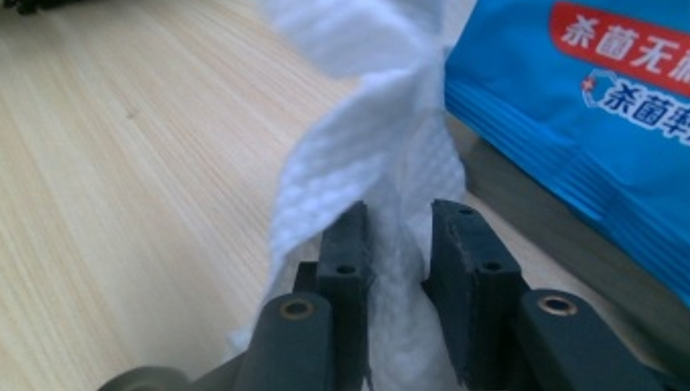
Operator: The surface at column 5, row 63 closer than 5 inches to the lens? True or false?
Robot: false
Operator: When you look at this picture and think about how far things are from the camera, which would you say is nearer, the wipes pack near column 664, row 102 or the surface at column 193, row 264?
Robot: the wipes pack near column 664, row 102
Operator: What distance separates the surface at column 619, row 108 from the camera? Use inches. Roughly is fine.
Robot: 4 inches
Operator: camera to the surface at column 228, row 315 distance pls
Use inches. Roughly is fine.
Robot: 5 inches
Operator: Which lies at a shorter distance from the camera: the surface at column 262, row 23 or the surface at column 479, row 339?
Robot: the surface at column 479, row 339
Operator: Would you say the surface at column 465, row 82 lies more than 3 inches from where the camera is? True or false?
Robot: true
